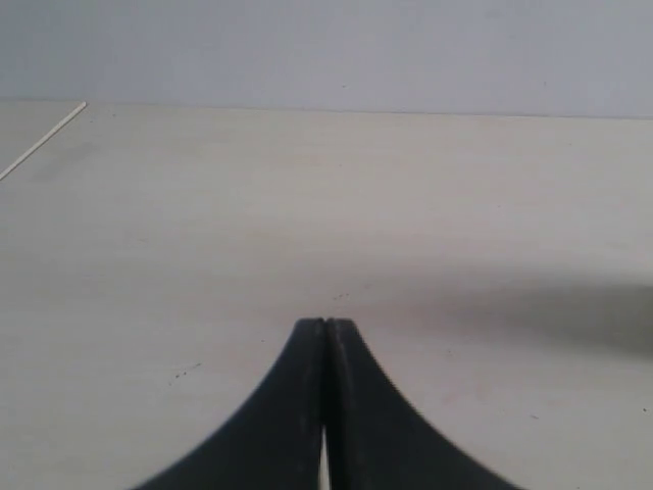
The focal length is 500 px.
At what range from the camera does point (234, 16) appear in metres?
0.615

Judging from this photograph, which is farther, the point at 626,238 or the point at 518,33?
the point at 518,33

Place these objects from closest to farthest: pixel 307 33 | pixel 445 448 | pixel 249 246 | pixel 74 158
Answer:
pixel 445 448
pixel 249 246
pixel 74 158
pixel 307 33

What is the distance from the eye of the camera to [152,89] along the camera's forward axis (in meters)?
0.680

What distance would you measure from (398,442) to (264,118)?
24.14 inches

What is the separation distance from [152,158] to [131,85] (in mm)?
177

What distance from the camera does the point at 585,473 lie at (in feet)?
0.884

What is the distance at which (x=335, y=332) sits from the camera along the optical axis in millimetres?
107

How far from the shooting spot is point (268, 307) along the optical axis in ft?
1.218

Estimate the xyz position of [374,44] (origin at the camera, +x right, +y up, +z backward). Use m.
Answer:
(0.062, 0.219, -0.621)

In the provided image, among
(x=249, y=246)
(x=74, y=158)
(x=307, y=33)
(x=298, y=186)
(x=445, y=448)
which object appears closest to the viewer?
(x=445, y=448)

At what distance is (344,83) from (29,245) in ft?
1.334

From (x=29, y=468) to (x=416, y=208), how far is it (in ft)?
1.156

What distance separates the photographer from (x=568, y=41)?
1.970ft

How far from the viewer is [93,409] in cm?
30.2

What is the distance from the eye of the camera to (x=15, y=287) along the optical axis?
15.40 inches

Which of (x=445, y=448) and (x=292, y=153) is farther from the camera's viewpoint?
(x=292, y=153)

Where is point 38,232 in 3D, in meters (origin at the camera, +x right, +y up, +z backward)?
(-0.254, -0.009, -0.450)

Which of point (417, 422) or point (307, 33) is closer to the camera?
point (417, 422)

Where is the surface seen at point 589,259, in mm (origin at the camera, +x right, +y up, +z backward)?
(216, -31, -415)

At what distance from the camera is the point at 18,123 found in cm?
64.0

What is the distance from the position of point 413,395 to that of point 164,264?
22.4cm

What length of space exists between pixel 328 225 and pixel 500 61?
0.334 metres
